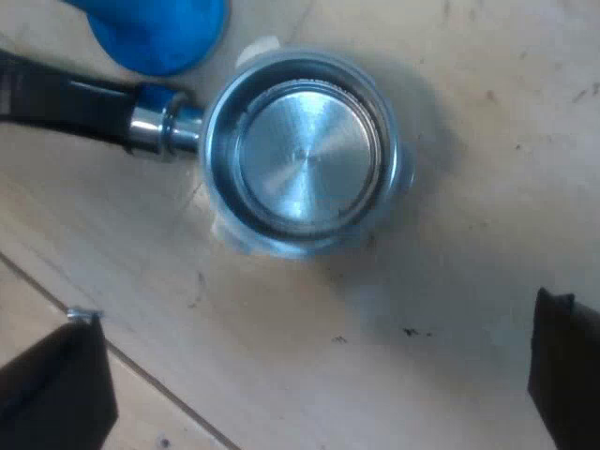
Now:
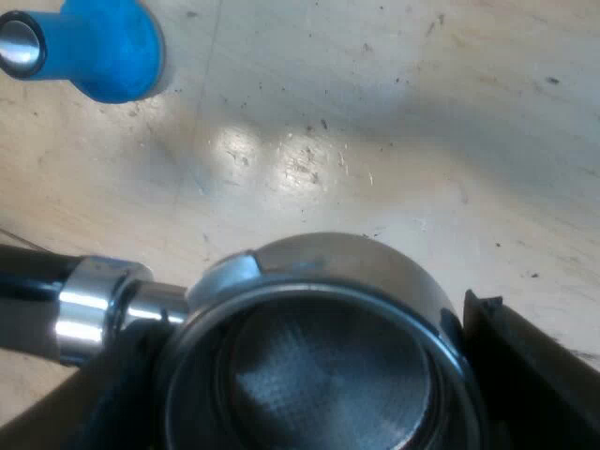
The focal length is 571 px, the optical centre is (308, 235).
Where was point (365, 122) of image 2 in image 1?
[459, 190]
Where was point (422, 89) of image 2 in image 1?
[546, 170]
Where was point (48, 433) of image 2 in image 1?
on the gripper
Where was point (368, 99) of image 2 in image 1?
[473, 163]
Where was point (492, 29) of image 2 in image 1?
out of view
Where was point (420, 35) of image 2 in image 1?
[564, 102]
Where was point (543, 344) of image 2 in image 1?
on the gripper
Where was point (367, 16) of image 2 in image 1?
[503, 60]
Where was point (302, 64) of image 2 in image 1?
[400, 95]
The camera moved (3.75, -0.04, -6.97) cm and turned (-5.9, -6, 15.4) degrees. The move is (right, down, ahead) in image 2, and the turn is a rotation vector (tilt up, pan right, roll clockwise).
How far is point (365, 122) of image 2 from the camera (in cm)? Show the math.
In image 1: (459, 190)
Lens distortion: small
With the camera's turn undone = (459, 190) rotated by (5.9, 6, -15.4) degrees = (501, 79)
Disparity in x = 501 − 365 = 136 px
Pixels from centre = 501 − 308 = 193 px
Depth = (focal length × move right − pixels from centre × move ahead) / disparity = (571 × 3.75 − 193 × (-6.97)) / 136 = (2141.25 − (-1345.21)) / 136 = 3486.46 / 136 = 25.6 cm
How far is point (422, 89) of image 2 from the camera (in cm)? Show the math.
In image 1: (546, 170)
Lens distortion: small
With the camera's turn undone = (546, 170) rotated by (5.9, 6, -15.4) degrees = (589, 31)
Disparity in x = 589 − 422 = 167 px
Pixels from centre = 589 − 308 = 281 px
Depth = (focal length × move right − pixels from centre × move ahead) / disparity = (571 × 3.75 − 281 × (-6.97)) / 167 = (2141.25 − (-1958.57)) / 167 = 4099.82 / 167 = 24.5 cm
